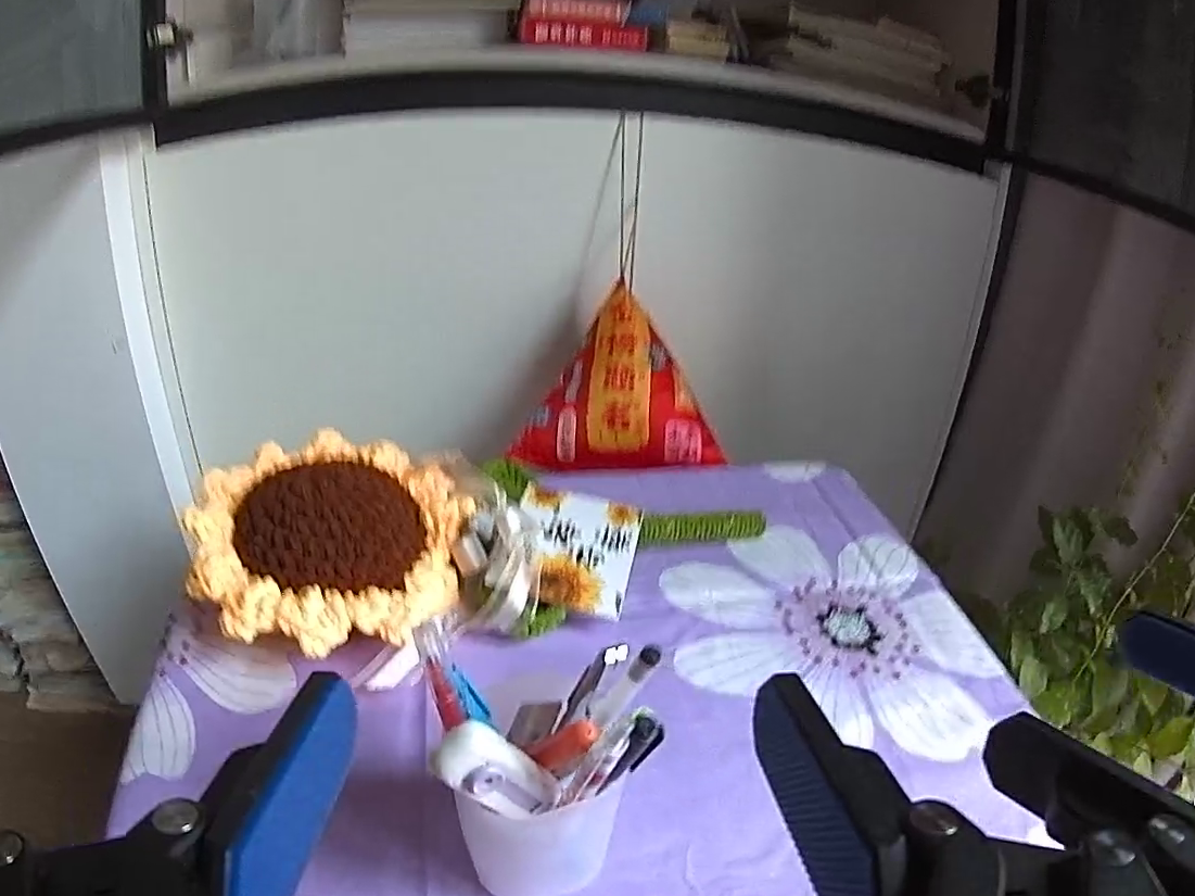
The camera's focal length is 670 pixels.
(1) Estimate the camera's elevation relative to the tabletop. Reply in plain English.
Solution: The camera is at 31.5 cm.
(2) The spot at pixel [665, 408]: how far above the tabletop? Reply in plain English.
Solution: It's 3.7 cm up.
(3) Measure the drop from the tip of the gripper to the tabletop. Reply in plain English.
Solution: The drop is 21.1 cm.
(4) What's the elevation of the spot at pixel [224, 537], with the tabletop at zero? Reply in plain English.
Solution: Its height is 5.5 cm.
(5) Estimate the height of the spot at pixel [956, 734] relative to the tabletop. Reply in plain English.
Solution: Its height is 0.0 cm.
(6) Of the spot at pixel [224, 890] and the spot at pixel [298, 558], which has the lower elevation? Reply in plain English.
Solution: It's the spot at pixel [298, 558].
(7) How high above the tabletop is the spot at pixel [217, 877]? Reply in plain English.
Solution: Its height is 23.7 cm.
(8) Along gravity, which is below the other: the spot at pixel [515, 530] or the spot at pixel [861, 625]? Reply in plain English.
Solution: The spot at pixel [861, 625] is lower.
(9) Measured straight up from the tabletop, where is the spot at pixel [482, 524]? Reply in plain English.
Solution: It's 5.1 cm up.
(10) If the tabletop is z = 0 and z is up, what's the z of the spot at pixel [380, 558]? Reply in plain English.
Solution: It's 5.1 cm up.
